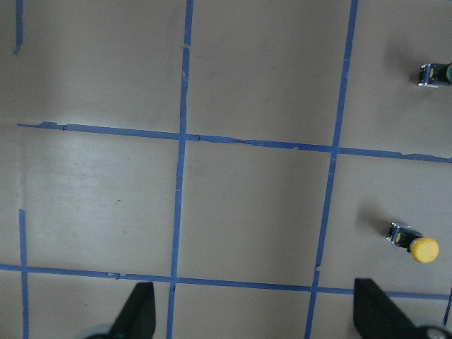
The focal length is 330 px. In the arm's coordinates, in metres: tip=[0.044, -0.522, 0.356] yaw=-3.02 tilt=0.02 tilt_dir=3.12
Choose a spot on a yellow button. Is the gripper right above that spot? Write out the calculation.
Yellow button: at (424, 248)
Going straight down, the gripper lands at: (231, 180)
Offset right in the image ≈ 0.271 m
Offset up in the image ≈ -0.095 m
Image right, in the arm's axes = (cos(yaw), sin(yaw)) = (cos(-3.02), sin(-3.02)) = (-0.993, -0.121)
Image up, in the arm's axes = (-sin(yaw), cos(yaw)) = (0.121, -0.993)
Move = offset right · image right + offset up · image up = 0.271 · (-0.993, -0.121) + (-0.095) · (0.121, -0.993) = (-0.281, 0.062) m
Target = tip + move = (0.044, -0.522) + (-0.281, 0.062) = (-0.237, -0.460) m
Distance to move = √((-0.281)² + 0.062²) = 0.288 m
Lined up (within 0.02 m)? 0.288 ≥ 0.02, so no
